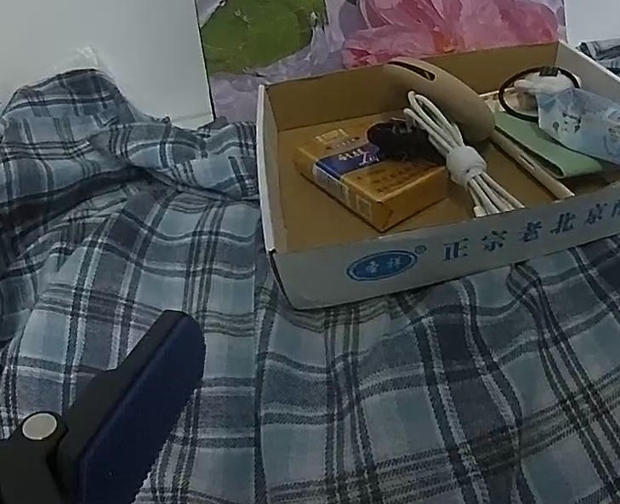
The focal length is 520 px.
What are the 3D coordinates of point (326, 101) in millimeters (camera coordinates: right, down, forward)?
(10, -108, 370)

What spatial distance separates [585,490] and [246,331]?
6.53 inches

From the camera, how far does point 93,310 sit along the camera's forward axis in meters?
0.26

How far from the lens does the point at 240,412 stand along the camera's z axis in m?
0.22

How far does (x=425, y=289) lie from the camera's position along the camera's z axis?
24.6 cm

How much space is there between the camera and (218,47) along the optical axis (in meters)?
0.38

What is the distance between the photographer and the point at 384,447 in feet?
0.54

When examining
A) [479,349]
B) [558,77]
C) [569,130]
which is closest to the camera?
[479,349]

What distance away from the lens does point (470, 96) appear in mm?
286

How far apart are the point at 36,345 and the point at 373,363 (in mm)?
173

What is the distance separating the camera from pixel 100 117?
38.8 cm

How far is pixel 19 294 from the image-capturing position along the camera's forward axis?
28.8cm

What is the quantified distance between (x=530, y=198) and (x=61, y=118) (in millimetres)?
337

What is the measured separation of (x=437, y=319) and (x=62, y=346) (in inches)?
7.32

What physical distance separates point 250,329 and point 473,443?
0.12m

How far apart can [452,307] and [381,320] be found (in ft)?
0.12

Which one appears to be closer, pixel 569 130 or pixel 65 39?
pixel 569 130

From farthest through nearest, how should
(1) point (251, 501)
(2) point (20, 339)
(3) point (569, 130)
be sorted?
1. (3) point (569, 130)
2. (2) point (20, 339)
3. (1) point (251, 501)

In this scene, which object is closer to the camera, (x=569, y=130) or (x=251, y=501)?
(x=251, y=501)

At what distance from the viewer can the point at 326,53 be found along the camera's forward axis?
38.1cm

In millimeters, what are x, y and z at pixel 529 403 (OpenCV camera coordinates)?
(82, 62, 186)

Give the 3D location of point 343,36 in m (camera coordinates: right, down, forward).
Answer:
(0.022, -0.163, 0.375)

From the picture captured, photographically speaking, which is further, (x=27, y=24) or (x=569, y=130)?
(x=27, y=24)
